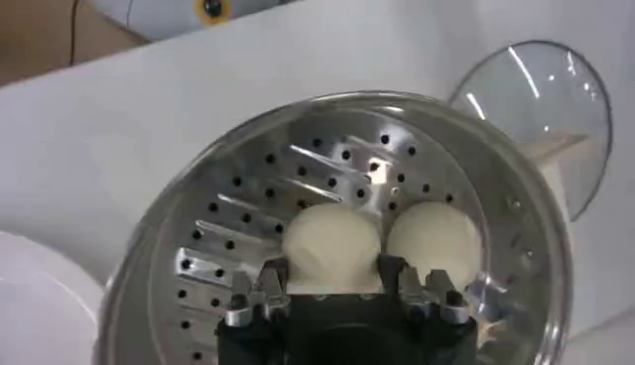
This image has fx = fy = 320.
* **measured depth of pixel (147, 334):** 22.2 cm.
* **camera range to pixel (618, 75):** 47.4 cm.
* **larger camera distance pixel (43, 349) or pixel (556, 64):** Pixel (556, 64).
* **pixel (23, 263) depth:** 32.8 cm.
* **Distance (pixel (533, 314), pixel (618, 75)):** 45.0 cm.
